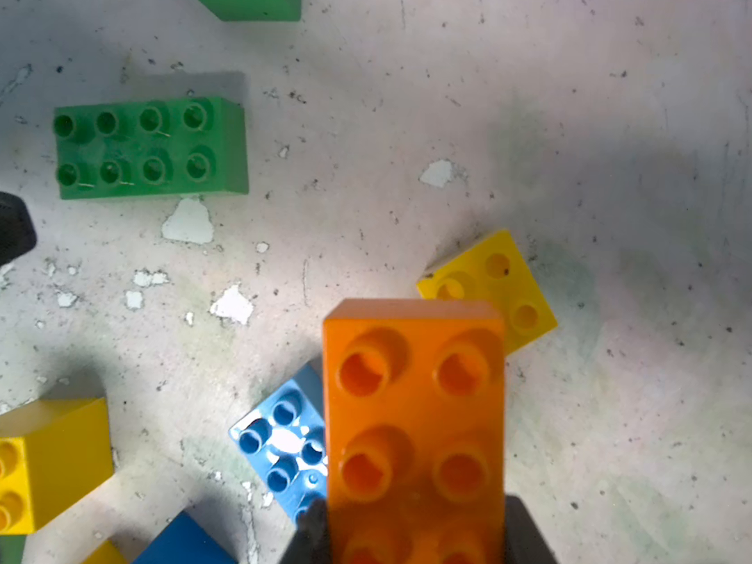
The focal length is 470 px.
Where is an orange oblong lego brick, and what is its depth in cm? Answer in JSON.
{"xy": [414, 355], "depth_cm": 7.7}
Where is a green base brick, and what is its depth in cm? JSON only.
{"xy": [131, 150], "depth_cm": 16.6}
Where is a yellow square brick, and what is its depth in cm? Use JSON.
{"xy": [488, 274], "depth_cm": 13.8}
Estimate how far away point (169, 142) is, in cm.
16.4
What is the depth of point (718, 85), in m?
0.168
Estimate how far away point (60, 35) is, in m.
0.188
